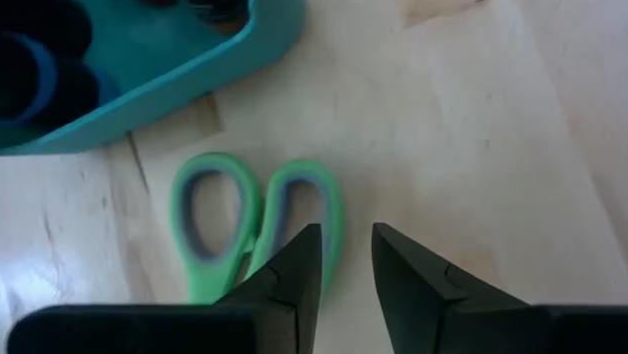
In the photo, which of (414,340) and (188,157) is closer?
(414,340)

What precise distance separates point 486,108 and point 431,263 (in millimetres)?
84

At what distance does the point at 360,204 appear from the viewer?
13.5 centimetres

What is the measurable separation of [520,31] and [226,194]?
0.14m

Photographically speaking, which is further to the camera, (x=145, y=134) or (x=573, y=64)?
(x=145, y=134)

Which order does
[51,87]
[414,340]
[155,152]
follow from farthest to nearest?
[155,152] > [51,87] > [414,340]

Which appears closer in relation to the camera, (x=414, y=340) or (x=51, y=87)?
(x=414, y=340)

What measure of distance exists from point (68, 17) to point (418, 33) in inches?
6.17

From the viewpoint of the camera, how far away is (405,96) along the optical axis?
0.14 metres

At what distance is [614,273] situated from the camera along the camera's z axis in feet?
0.39

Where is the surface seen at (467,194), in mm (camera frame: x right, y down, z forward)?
(62, 7, 129)

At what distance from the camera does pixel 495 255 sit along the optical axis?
0.414 feet

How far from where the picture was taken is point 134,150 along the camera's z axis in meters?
0.15

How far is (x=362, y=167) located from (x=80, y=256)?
0.456 feet

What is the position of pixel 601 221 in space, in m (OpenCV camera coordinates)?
(0.110, 0.017, 0.121)

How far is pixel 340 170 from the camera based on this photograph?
137 mm

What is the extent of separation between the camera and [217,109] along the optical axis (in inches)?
5.80

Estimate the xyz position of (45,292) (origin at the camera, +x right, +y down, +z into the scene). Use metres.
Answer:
(-0.129, 0.056, 0.156)

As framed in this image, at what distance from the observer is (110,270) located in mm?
151

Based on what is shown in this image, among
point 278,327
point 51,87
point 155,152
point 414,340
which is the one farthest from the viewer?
point 155,152

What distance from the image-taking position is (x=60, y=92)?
12.5 centimetres

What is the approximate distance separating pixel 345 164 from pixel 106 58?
124 millimetres

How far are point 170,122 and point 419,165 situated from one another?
0.370ft
